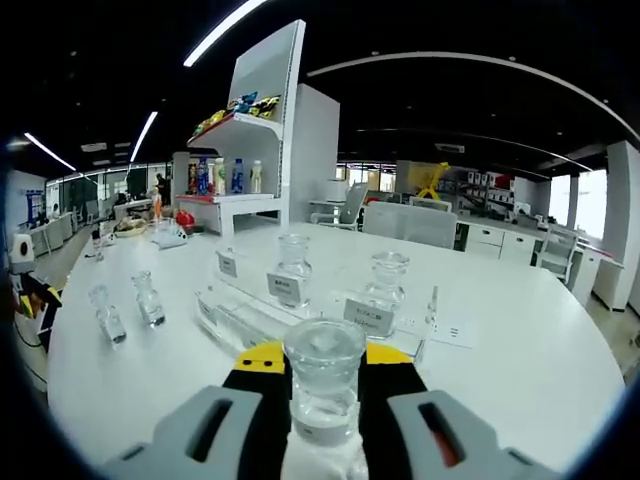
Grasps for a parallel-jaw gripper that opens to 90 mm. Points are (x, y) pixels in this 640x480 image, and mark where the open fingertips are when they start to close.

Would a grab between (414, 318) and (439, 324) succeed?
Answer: Yes

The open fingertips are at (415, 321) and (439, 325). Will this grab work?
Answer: Yes

